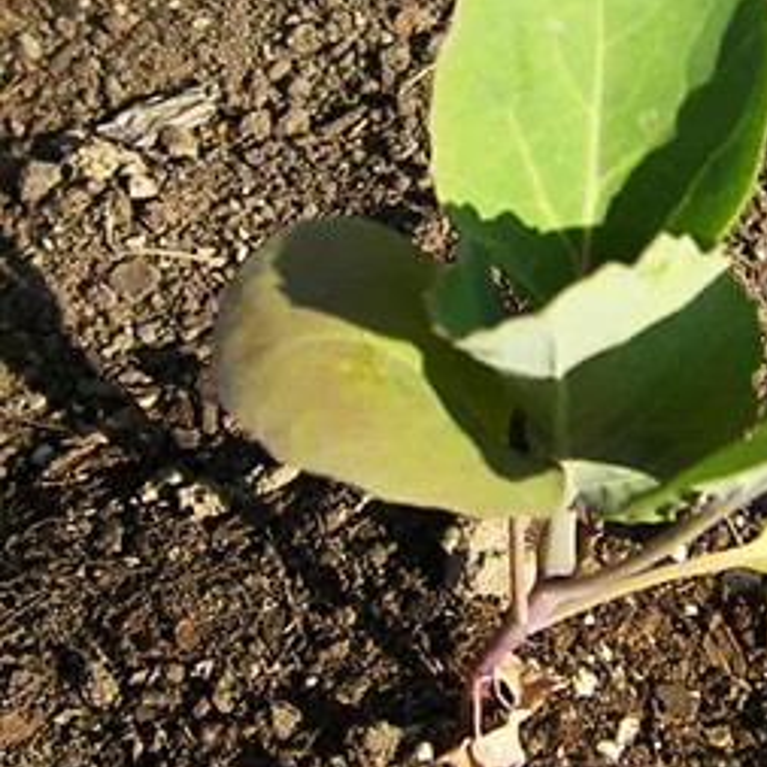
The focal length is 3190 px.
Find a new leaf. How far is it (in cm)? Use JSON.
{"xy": [601, 68], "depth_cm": 41.8}
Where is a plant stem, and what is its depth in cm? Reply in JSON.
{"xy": [610, 583], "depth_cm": 44.9}
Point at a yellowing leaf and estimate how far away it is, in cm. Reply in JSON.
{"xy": [368, 377], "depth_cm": 40.0}
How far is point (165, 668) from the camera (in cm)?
49.1
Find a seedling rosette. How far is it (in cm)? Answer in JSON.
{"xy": [626, 289], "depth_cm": 38.8}
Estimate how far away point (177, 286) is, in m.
0.541
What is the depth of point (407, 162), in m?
0.560
